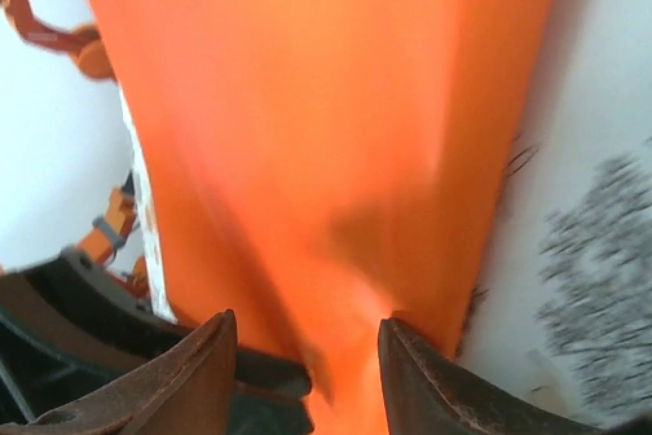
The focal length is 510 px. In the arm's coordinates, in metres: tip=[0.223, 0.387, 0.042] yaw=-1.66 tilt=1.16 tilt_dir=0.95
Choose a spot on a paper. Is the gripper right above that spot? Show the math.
Paper: at (322, 123)
Going straight down, the gripper lands at: (366, 314)
Offset right in the picture ≈ -0.019 m
Offset up in the picture ≈ 0.056 m
Picture right, in the arm's axes = (cos(yaw), sin(yaw)) = (cos(-1.66), sin(-1.66)) = (-0.089, -0.996)
Picture up, in the arm's axes = (-sin(yaw), cos(yaw)) = (0.996, -0.089)
Move = offset right × picture right + offset up × picture up = -0.019 × (-0.089, -0.996) + 0.056 × (0.996, -0.089) = (0.057, 0.014) m
Target = tip + move = (0.223, 0.387) + (0.057, 0.014) = (0.280, 0.401) m
Distance to move = √(0.057² + 0.014²) = 0.059 m
Lined up (within 0.02 m)? 0.059 ≥ 0.02, so no
